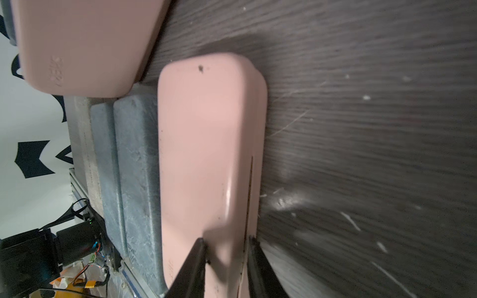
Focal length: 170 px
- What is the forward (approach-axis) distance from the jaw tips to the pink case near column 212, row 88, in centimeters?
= 1.4
